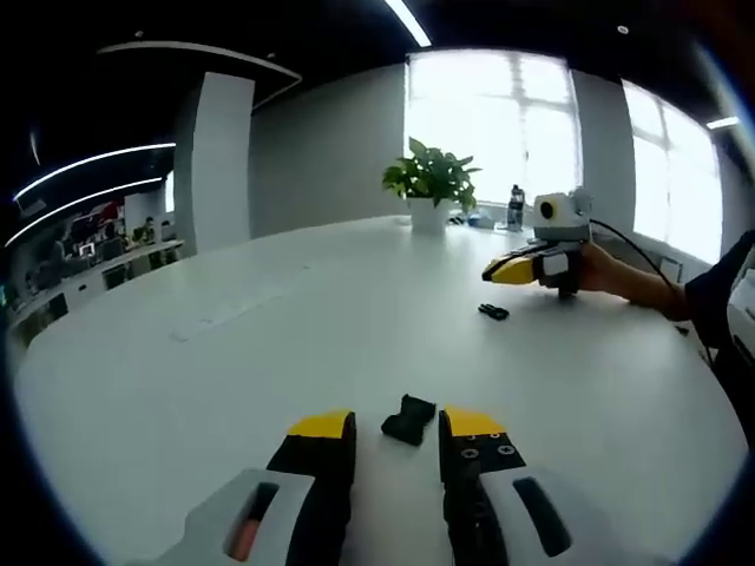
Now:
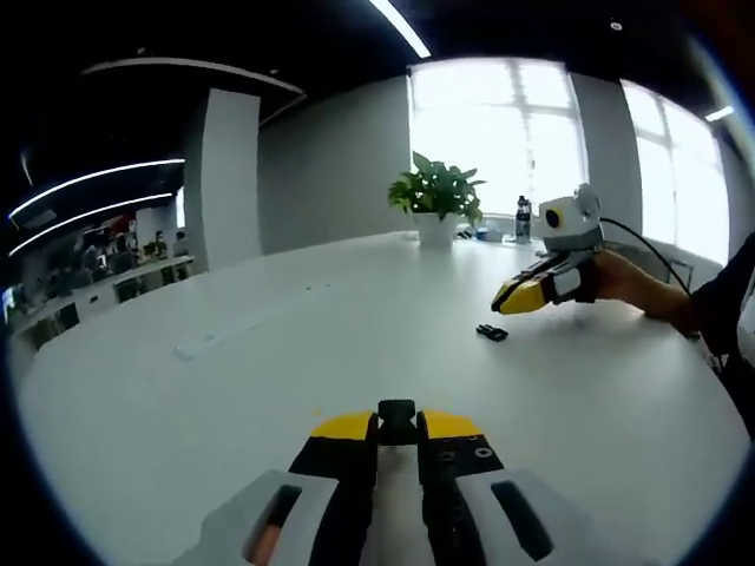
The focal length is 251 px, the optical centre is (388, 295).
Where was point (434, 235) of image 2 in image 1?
[427, 220]
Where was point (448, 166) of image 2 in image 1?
[445, 153]
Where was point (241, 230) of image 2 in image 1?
[231, 214]
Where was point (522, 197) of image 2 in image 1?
[515, 186]
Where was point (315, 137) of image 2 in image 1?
[309, 121]
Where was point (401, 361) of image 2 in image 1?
[396, 342]
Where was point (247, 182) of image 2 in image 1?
[238, 166]
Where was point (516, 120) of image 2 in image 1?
[513, 112]
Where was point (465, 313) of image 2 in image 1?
[458, 295]
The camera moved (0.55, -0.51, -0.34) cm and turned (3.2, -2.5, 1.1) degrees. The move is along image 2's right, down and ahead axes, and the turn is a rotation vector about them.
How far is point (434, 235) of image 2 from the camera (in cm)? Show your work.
Match in image 1: (427, 220)
Lens distortion: small
With the camera's turn undone = (427, 220) rotated by (-3.2, 2.5, -1.1) degrees = (436, 234)
Disparity in x = 436 − 434 = 2 px, too small to triangulate
Depth by eye ≈ 89.3 cm
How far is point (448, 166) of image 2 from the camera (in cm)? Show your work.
Match in image 1: (445, 153)
Lens distortion: too large to triangulate
Depth by eye ≈ 88.9 cm
